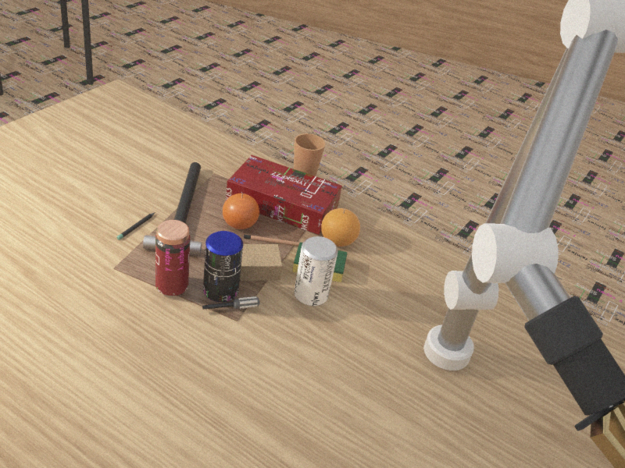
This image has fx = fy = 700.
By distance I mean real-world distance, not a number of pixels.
Find the distance between the spot at (x=380, y=222) and the spot at (x=462, y=342).
0.41m.

Find the distance between the box at pixel (x=261, y=263) and the jar at pixel (x=172, y=257).
0.18m.

Find the distance between the spot at (x=465, y=65) and the can at pixel (x=316, y=271).
2.91m.

Find the distance between the spot at (x=367, y=200) and the spot at (x=412, y=259).
1.28m.

Find the distance between the spot at (x=311, y=271) and the spot at (x=259, y=230).
0.24m.

Who is nearer to the camera, the can at pixel (x=316, y=271) or the spot at (x=412, y=259)?
The can at pixel (x=316, y=271).

